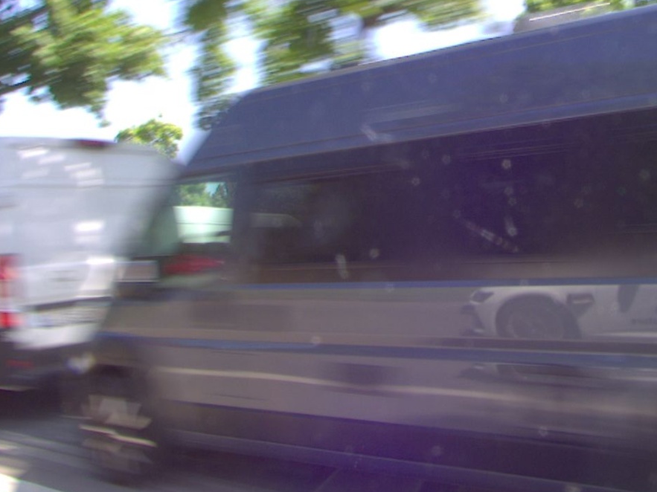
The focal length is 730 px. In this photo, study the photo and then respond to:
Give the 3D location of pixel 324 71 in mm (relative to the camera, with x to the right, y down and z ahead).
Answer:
(-9, -895, 3968)

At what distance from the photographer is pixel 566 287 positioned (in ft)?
9.89

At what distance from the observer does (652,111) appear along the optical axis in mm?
2776

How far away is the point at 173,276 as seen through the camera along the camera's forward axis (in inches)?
186

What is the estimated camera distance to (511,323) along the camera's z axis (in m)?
3.16

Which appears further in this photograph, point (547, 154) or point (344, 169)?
point (344, 169)

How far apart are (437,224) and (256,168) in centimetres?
127

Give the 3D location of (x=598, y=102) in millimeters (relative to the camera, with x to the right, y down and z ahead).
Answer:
(1128, -579, 2928)

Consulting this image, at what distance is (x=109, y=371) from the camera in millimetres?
5579

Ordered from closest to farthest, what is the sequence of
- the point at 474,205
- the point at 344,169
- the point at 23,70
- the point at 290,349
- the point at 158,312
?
the point at 474,205 → the point at 344,169 → the point at 290,349 → the point at 158,312 → the point at 23,70

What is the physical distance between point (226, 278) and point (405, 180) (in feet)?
4.39

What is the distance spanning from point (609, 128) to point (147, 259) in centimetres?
305

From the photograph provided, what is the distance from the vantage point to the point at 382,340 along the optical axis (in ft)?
12.0

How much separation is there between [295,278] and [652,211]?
6.38 feet

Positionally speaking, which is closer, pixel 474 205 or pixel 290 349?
pixel 474 205

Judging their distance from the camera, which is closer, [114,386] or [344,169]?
[344,169]

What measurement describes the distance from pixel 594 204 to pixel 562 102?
451 millimetres

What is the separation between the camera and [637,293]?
111 inches

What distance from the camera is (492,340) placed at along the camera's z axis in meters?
3.28

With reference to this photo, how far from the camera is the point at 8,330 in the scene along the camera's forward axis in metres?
6.57

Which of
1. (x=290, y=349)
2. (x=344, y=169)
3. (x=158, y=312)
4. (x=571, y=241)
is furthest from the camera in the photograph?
(x=158, y=312)

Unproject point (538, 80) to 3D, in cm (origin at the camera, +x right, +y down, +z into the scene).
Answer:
(94, -71, 317)

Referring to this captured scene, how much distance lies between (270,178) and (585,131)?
1884mm
